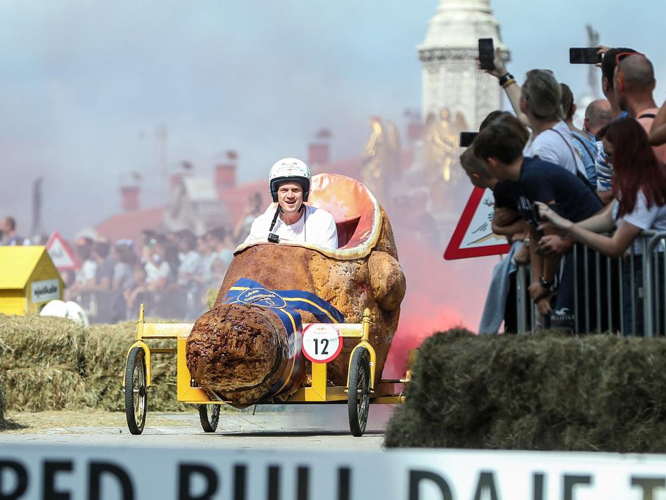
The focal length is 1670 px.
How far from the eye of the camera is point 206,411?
12.1m

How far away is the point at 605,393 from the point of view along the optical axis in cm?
733

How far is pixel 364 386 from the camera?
11.5 meters

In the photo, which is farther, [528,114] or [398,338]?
[398,338]

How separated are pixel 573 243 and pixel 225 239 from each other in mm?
34137

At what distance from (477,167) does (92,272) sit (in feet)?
83.8

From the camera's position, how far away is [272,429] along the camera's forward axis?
42.7 ft

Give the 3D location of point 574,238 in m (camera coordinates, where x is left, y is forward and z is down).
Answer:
(-1.16, 8.08, -0.05)

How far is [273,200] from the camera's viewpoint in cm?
1282

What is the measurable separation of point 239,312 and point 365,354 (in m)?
1.17

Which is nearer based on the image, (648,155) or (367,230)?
(648,155)

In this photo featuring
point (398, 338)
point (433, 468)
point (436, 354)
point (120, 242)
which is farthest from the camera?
point (120, 242)

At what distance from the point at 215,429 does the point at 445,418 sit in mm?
4865

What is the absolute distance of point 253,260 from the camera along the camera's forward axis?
471 inches

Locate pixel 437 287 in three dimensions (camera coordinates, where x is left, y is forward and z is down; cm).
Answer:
(-169, 2695, 60)

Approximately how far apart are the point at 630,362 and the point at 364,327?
4375 millimetres

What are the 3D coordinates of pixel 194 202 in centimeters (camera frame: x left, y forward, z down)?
(554, 6666, -188)

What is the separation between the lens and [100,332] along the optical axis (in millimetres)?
15146

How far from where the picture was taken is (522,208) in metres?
8.28

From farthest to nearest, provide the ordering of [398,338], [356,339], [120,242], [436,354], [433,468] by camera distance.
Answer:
[120,242] → [398,338] → [356,339] → [436,354] → [433,468]

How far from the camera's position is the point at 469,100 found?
54.9 metres

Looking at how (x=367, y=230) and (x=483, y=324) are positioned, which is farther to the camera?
(x=367, y=230)

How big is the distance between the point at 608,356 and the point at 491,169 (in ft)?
4.61
